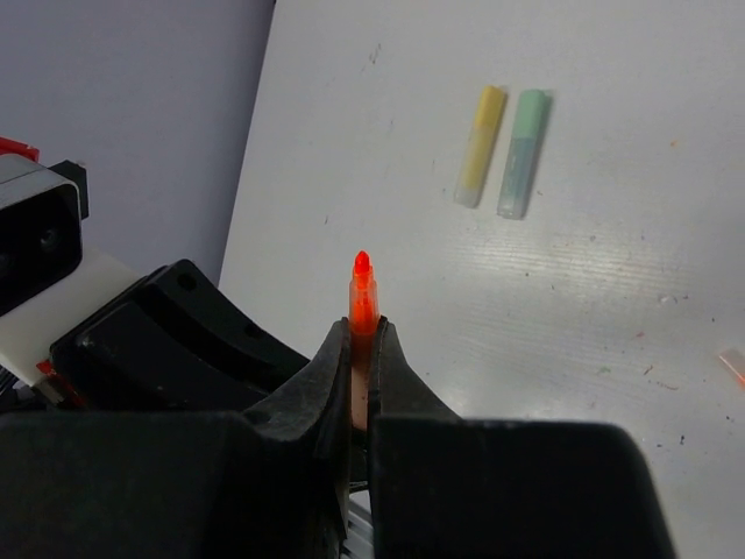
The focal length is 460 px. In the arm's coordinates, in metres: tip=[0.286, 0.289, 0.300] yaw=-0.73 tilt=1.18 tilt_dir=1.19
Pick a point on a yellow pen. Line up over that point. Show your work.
Yellow pen: pixel (481, 147)
Where the gripper would land: (610, 350)
Error right in the picture ≈ -0.096 m
Error up in the picture ≈ 0.196 m
Picture right, in the arm's axes = (cos(yaw), sin(yaw)) = (cos(-0.73), sin(-0.73)) = (0.745, -0.667)
Picture up, in the arm's axes = (-sin(yaw), cos(yaw)) = (0.667, 0.745)
Move = error right * picture right + error up * picture up = -0.096 * (0.745, -0.667) + 0.196 * (0.667, 0.745) = (0.059, 0.210) m
Goal = tip + move = (0.286, 0.289) + (0.059, 0.210) = (0.345, 0.499) m
Distance to move = sqrt(0.059^2 + 0.210^2) = 0.218 m
Lined up before moving (within 0.02 m)? 0.218 >= 0.02, so no
